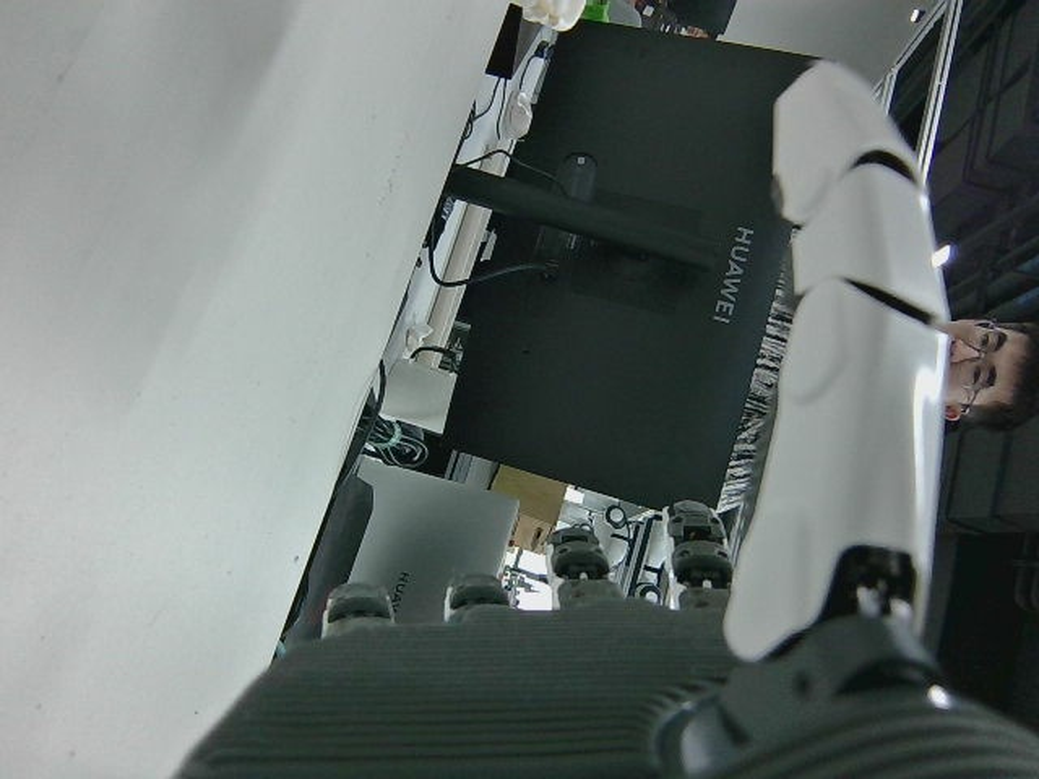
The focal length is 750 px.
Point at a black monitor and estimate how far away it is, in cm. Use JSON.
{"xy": [604, 380], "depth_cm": 81.5}
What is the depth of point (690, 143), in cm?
83.0
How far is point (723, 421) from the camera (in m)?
0.790
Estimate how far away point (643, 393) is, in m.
0.806
